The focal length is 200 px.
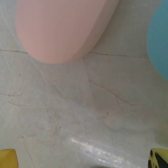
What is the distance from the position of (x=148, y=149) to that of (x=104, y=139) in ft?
0.08

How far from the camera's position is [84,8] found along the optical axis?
80 millimetres

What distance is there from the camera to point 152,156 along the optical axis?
0.289ft

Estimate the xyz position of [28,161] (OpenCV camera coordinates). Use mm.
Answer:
(-40, 57, 142)

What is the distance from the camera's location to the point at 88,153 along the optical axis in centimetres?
12.1

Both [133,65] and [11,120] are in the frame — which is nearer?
[133,65]

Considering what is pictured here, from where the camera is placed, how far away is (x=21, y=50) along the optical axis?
0.411 feet

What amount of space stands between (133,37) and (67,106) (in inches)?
2.18

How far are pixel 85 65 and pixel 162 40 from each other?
48 millimetres

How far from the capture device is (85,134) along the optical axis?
0.12 metres

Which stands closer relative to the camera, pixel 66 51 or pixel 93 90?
pixel 66 51

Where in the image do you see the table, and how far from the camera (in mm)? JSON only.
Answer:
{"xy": [72, 115], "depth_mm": 120}

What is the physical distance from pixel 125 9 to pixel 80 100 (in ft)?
0.18

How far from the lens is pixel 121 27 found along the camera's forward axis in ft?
0.33

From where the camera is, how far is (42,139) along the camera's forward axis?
133 millimetres

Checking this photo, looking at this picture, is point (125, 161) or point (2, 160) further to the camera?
point (125, 161)

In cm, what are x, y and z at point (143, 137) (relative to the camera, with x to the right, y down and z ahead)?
(3.2, 2.8, 10.6)

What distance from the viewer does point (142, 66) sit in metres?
0.10
